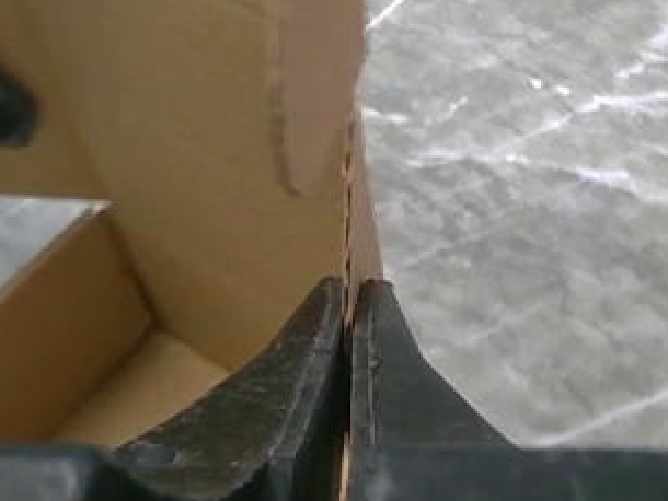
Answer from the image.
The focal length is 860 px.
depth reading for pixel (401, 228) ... 30.6 cm
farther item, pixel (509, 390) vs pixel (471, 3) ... pixel (471, 3)
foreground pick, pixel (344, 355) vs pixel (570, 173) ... pixel (344, 355)
